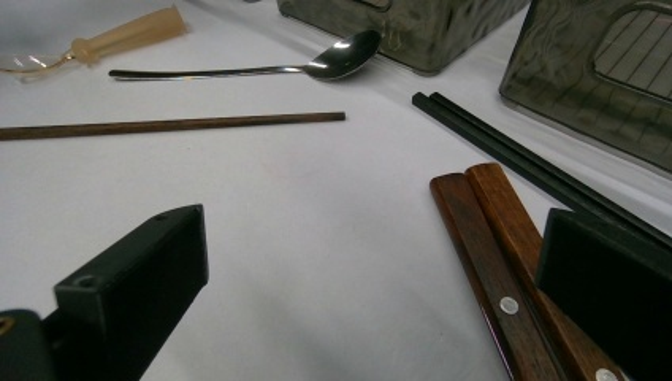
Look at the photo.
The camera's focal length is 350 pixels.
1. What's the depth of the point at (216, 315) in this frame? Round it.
13 cm
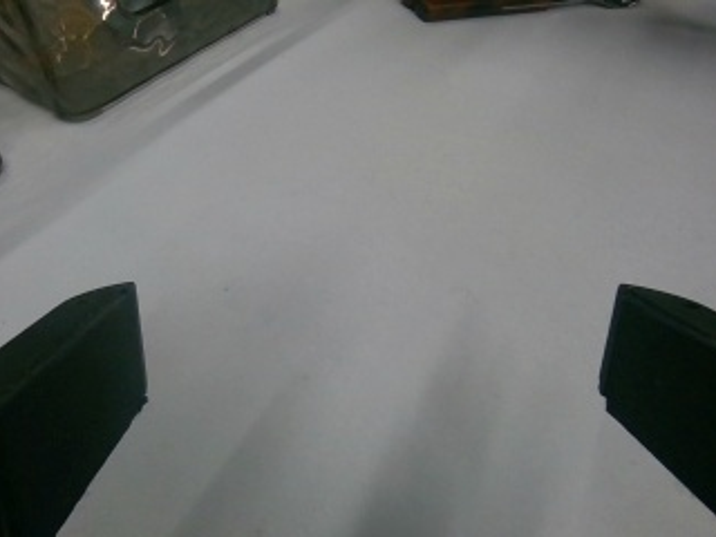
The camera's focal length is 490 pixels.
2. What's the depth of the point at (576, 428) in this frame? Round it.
15 cm
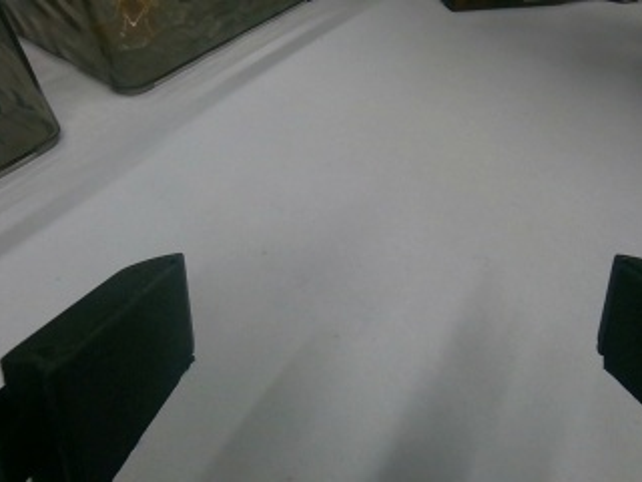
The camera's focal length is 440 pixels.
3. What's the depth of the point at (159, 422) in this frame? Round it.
12 cm
